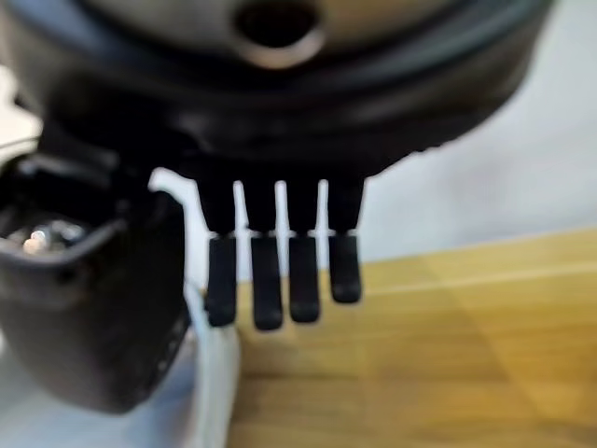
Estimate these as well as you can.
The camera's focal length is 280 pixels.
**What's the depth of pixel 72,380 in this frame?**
It's 2.9 inches away.

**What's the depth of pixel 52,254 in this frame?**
It's 2.2 inches away.

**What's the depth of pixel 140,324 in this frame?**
It's 3.0 inches away.

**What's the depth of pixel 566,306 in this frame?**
It's 5.7 inches away.

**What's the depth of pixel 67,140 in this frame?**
It's 2.3 inches away.

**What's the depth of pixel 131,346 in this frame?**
It's 3.0 inches away.

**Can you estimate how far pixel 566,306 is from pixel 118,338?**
Just about 8.0 inches.

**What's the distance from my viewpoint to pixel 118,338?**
2.8 inches from the camera.

